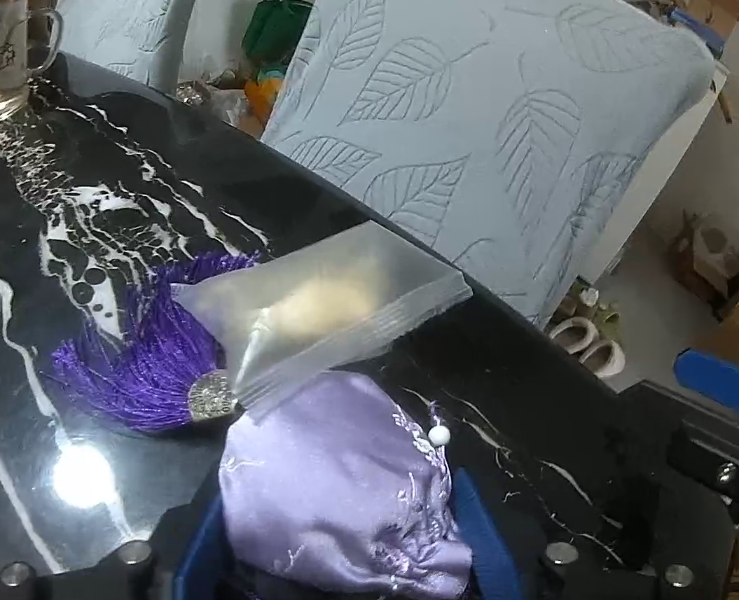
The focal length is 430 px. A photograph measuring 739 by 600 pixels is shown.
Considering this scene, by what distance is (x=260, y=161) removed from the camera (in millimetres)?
242

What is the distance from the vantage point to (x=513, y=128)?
383 mm

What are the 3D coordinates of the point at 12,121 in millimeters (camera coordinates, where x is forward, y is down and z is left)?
(243, -164, 289)

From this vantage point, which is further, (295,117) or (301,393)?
(295,117)

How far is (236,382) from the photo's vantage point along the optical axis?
108 millimetres

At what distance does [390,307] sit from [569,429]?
9.6 cm

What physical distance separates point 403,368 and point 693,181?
256.5cm

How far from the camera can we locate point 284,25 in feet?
5.275

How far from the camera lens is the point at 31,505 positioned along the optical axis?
92 mm

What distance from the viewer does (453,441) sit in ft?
0.475

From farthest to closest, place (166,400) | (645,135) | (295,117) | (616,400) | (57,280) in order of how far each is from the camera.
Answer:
(295,117), (645,135), (616,400), (57,280), (166,400)

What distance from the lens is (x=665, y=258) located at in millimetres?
1996

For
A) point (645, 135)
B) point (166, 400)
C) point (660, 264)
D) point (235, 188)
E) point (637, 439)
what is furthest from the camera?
point (660, 264)

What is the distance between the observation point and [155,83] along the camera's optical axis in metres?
0.478

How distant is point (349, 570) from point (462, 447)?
7.3 cm

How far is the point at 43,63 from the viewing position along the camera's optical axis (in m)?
0.260

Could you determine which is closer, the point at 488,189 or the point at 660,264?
the point at 488,189

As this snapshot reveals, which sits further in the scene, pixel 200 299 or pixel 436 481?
pixel 200 299

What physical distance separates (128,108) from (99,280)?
19.4 cm

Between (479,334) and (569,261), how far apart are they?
10.53 inches

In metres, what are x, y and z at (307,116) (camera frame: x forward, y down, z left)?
(0.470, -0.217, 0.069)

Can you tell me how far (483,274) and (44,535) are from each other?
0.409m

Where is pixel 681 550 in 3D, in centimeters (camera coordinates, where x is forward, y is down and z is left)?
(12.9, 10.4, -14.3)
